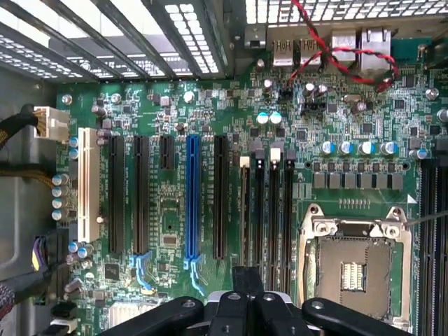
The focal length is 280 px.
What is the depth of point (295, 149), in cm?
20.1
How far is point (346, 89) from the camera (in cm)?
19.6
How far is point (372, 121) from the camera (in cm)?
19.4
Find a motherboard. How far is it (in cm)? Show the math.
Pixel: (193, 178)
Edge pixels: (57, 188), (426, 186)
Size in pixels = √((426 - 57)² + (188 - 186)²) = 369 px
Actual size ≈ 27.2 cm
Depth = focal length × actual size / size in pixels = 280 × 27.2 / 369 = 20.6 cm
